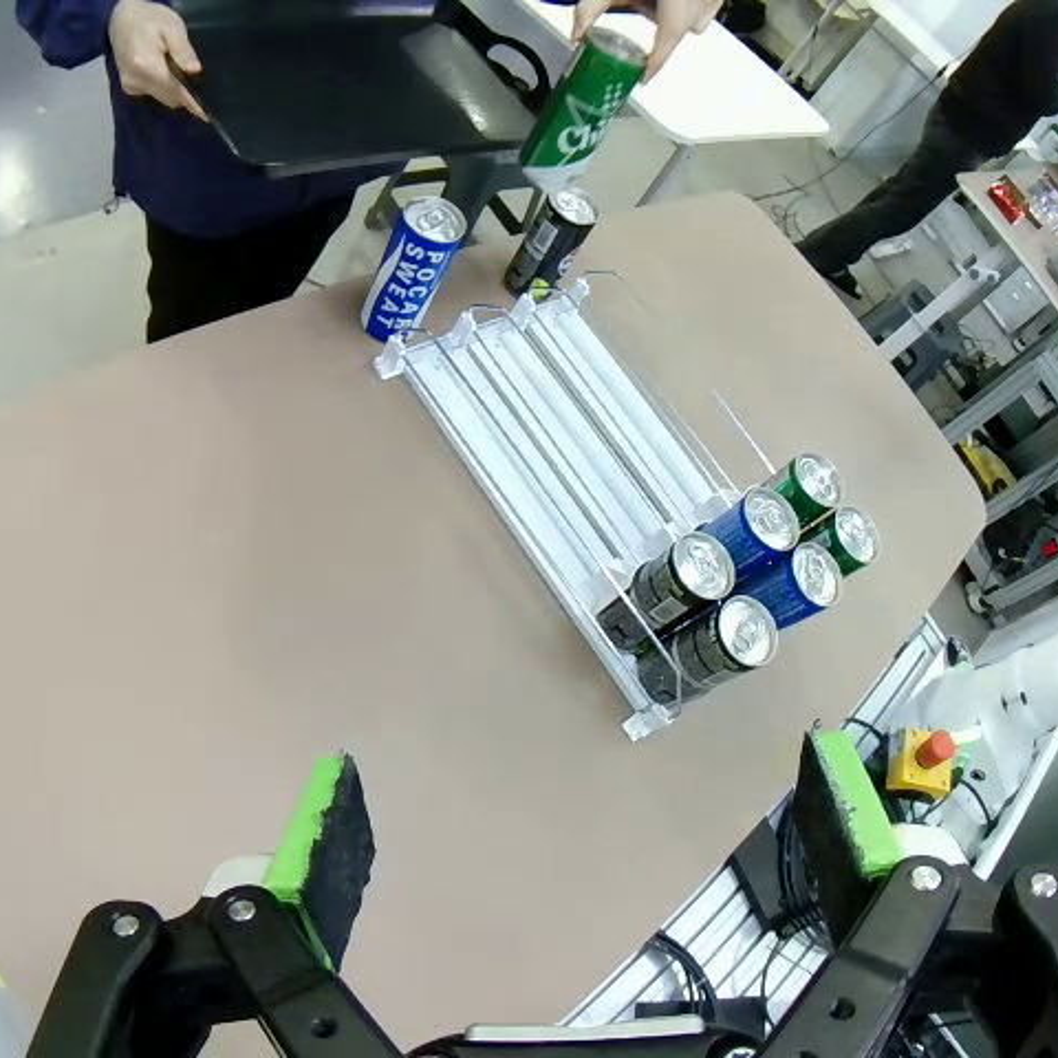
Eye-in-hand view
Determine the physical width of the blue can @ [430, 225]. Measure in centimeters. 5.0
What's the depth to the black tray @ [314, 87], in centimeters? 58.7
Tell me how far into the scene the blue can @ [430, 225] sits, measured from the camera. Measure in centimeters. 57.9
